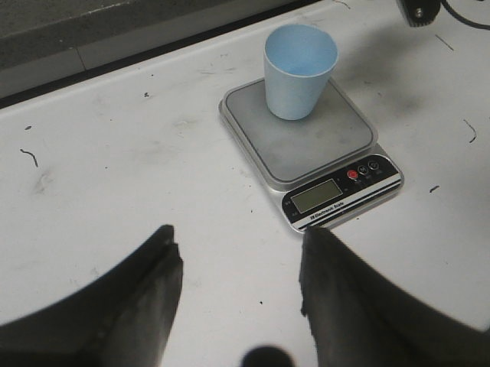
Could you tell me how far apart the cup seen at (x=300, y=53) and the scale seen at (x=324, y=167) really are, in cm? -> 12.9 centimeters
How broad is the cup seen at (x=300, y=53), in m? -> 0.067 meters
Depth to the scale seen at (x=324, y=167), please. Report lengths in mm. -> 407 millimeters
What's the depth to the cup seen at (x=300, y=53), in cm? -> 41.6 centimeters
